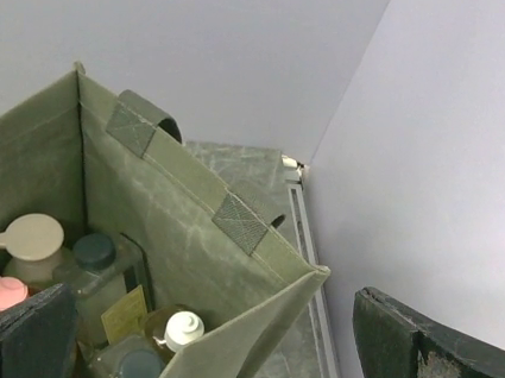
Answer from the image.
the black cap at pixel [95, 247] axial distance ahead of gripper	17 centimeters.
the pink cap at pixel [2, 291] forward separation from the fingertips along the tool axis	10 centimeters.
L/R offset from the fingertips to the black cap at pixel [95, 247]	12 centimeters to the left.
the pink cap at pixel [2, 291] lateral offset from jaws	17 centimeters to the left.
